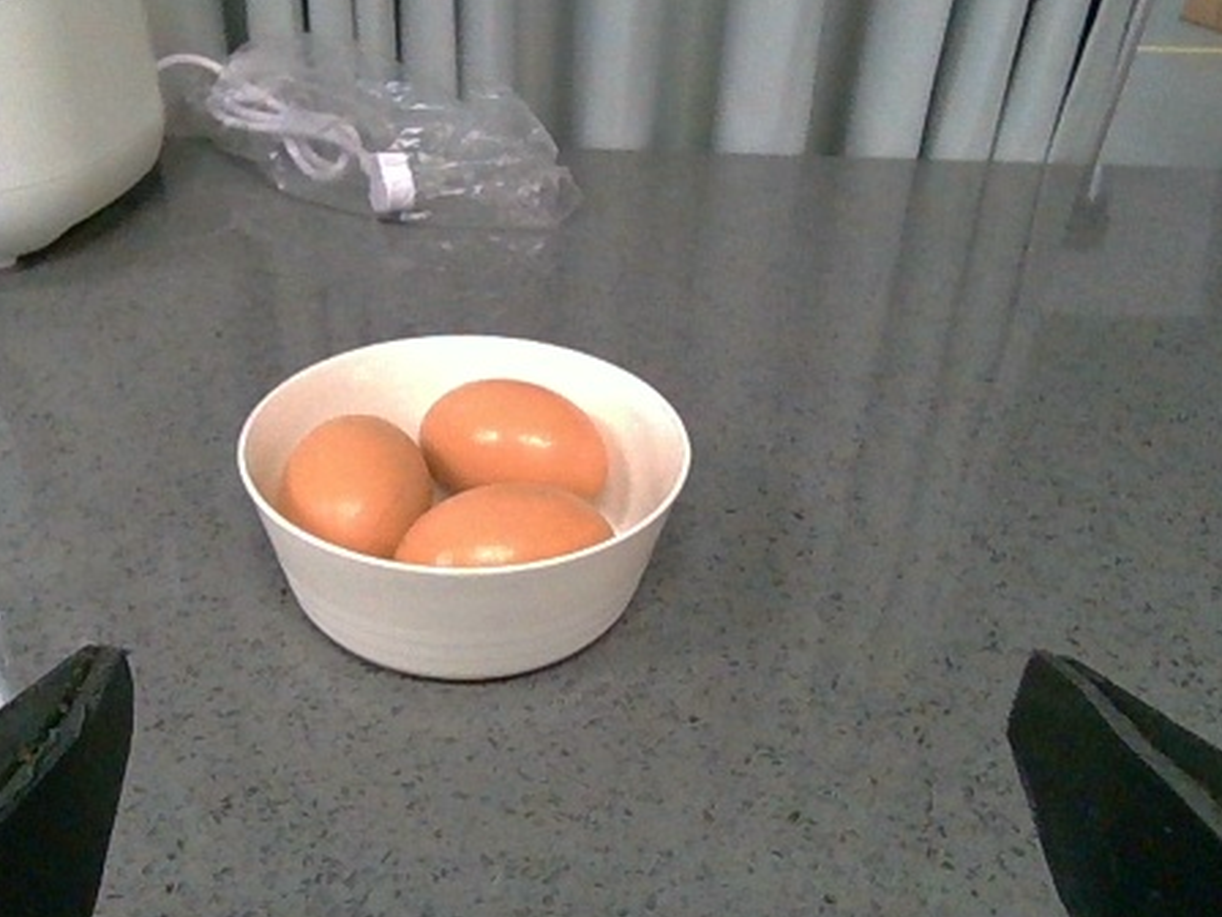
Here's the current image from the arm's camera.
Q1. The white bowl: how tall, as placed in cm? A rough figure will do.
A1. around 5 centimeters

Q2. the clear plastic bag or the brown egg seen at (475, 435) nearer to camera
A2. the brown egg

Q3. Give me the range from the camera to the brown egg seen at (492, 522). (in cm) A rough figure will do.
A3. around 27 centimeters

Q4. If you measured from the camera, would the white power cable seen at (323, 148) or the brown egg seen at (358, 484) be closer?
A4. the brown egg

